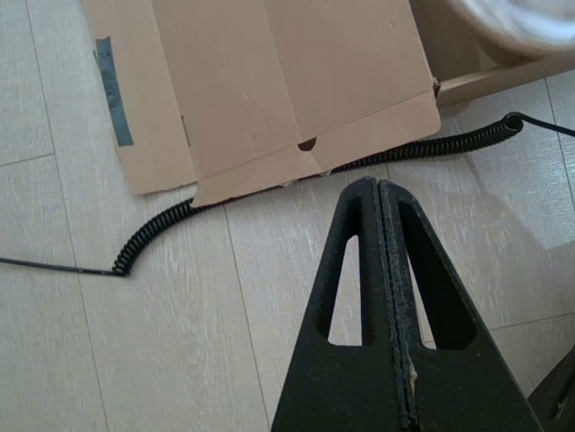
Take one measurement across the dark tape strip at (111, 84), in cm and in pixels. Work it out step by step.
Actual size ≈ 14.8 cm
Opposite edges: (101, 38), (125, 146)
Size in the image = sqrt((125 - 101)^2 + (146 - 38)^2) = 111 px
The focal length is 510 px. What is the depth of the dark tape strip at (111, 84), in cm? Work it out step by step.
Depth = focal length * actual size / size in the image = 510 * 14.8 / 111 = 68.0 cm
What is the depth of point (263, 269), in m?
0.648
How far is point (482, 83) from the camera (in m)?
0.515
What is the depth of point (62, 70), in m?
0.676
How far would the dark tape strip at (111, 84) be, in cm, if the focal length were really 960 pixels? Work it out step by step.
Depth = focal length * actual size / size in the image = 960 * 14.8 / 111 = 128.0 cm
